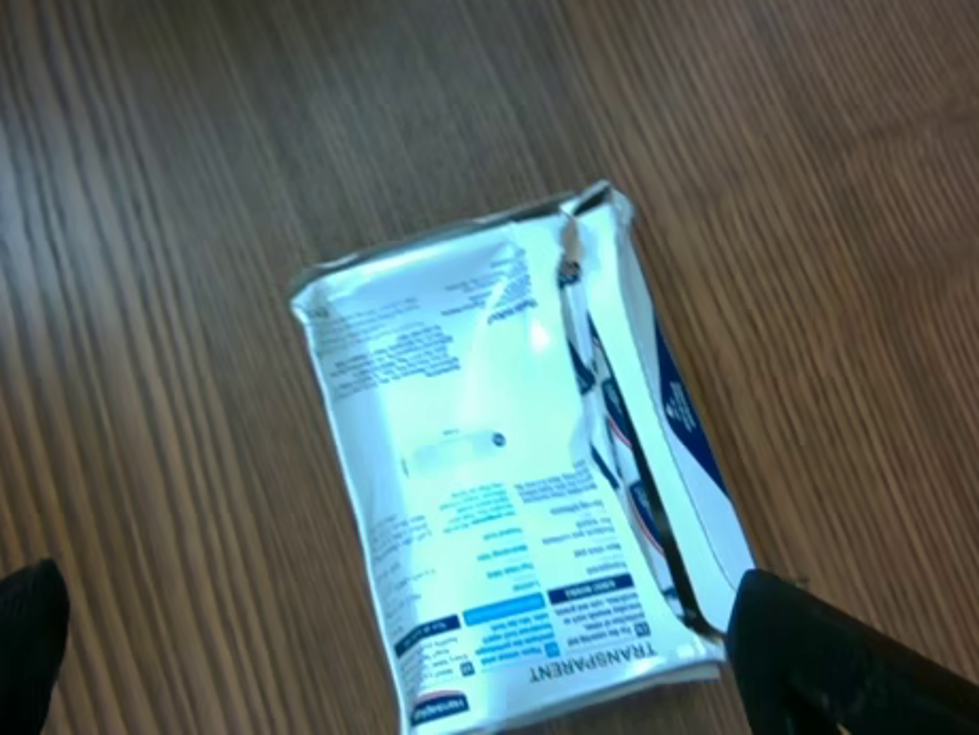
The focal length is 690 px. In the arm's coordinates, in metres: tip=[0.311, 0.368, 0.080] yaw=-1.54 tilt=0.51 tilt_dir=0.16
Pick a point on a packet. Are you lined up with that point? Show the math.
Packet: pixel (511, 480)
Going straight down, the gripper lands at: (418, 519)
Offset right in the image ≈ 0.021 m
Offset up in the image ≈ 0.010 m
Image right, in the arm's axes = (cos(yaw), sin(yaw)) = (cos(-1.54), sin(-1.54)) = (0.031, -1.000)
Image up, in the arm's axes = (-sin(yaw), cos(yaw)) = (1.000, 0.031)
Move = offset right * image right + offset up * image up = 0.021 * (0.031, -1.000) + 0.010 * (1.000, 0.031) = (0.011, -0.021) m
New position = tip + move = (0.311, 0.368) + (0.011, -0.021) = (0.322, 0.347) m
Distance to move = sqrt(0.011^2 + (-0.021)^2) = 0.024 m
Lined up (within 0.02 m)? 0.024 >= 0.02, so no
